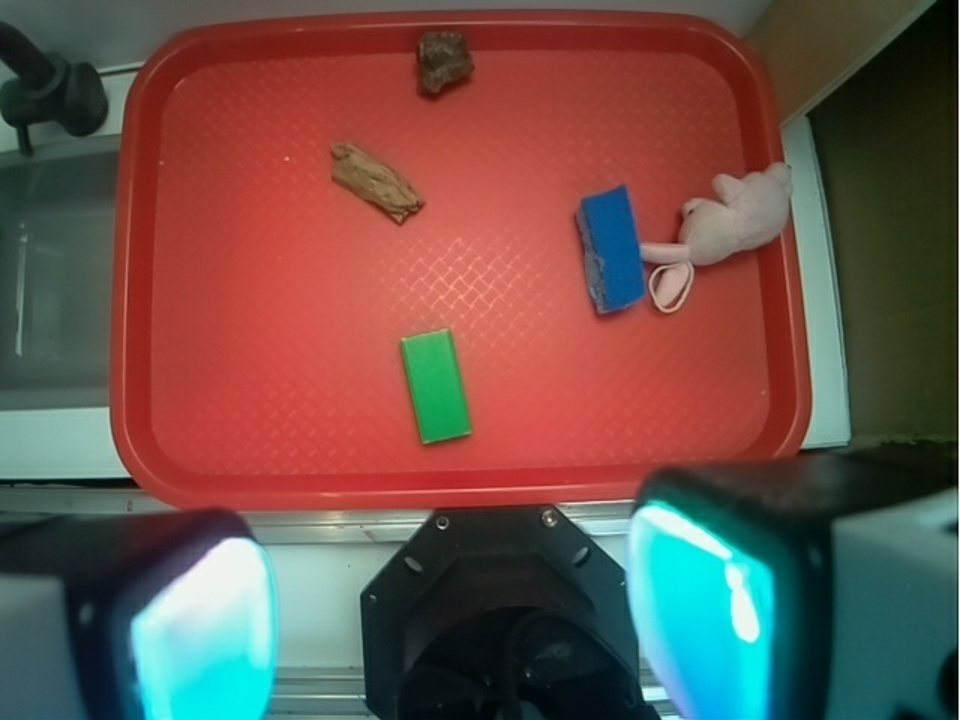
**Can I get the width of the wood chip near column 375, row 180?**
2.5 centimeters

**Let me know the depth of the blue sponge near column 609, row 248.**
29.1 centimeters

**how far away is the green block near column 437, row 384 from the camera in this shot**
28.9 centimeters

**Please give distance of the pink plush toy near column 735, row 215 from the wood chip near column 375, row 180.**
21.6 centimeters

